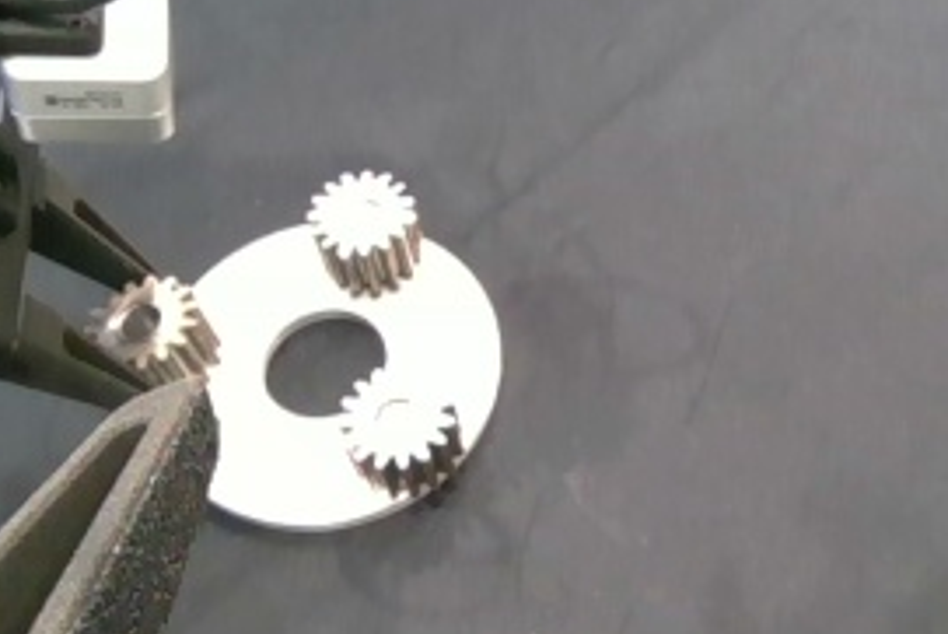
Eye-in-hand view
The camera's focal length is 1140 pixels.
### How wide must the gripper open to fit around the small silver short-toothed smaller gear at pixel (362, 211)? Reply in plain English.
Around 39 mm, I'd say.

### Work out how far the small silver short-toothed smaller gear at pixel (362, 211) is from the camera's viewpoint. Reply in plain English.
About 447 mm.

